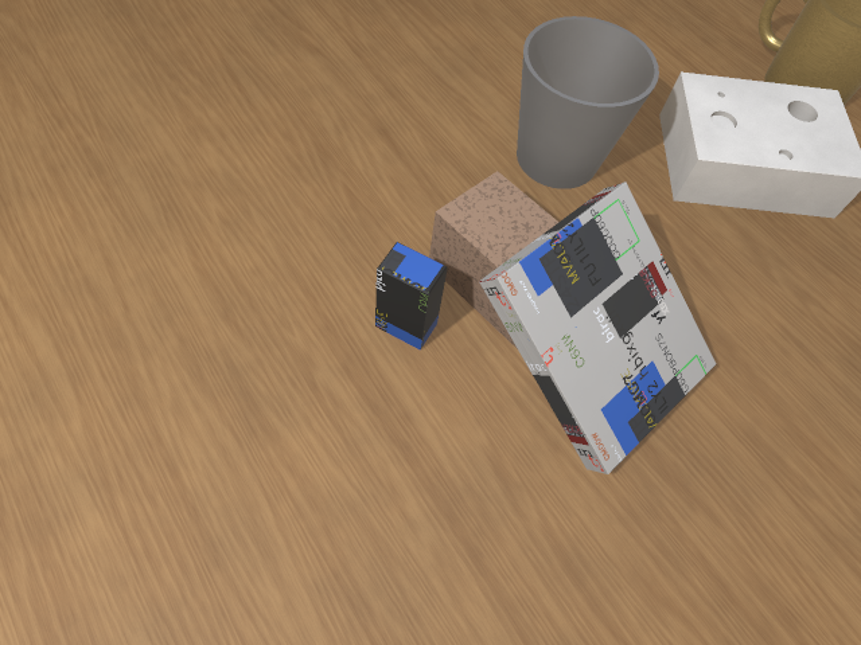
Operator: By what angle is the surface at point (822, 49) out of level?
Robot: 89°.
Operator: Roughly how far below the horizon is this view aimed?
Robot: 59°.
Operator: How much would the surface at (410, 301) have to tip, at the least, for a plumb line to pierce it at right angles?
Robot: 90°.
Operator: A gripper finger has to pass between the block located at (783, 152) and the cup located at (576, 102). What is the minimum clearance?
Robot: 4.9 cm.
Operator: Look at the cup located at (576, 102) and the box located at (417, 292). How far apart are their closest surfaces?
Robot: 13.7 cm.
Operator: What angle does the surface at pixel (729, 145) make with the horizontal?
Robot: 0°.
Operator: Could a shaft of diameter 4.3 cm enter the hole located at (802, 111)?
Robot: No.
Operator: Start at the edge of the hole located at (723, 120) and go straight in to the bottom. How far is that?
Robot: 0.4 cm.
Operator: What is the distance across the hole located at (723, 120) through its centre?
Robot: 1.9 cm.
